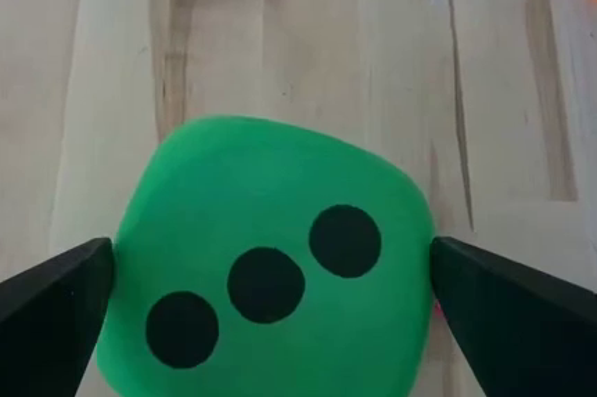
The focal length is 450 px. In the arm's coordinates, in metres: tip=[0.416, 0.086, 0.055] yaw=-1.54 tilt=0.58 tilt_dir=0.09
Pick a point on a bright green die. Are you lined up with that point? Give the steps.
Bright green die: at (265, 325)
Spot straight below the gripper: (275, 253)
Gap right in the picture ≈ -0.003 m
Gap up in the picture ≈ -0.017 m
Picture right, in the arm's axes = (cos(yaw), sin(yaw)) = (cos(-1.54), sin(-1.54)) = (0.031, -1.000)
Picture up, in the arm's axes = (-sin(yaw), cos(yaw)) = (1.000, 0.031)
Move = gap right × picture right + gap up × picture up = -0.003 × (0.031, -1.000) + (-0.017) × (1.000, 0.031) = (-0.017, 0.002) m
Goal = tip + move = (0.416, 0.086) + (-0.017, 0.002) = (0.399, 0.088) m
Length of the move = √((-0.017)² + 0.002²) = 0.017 m
Lined up (within 0.02 m)? 0.017 < 0.02, so yes
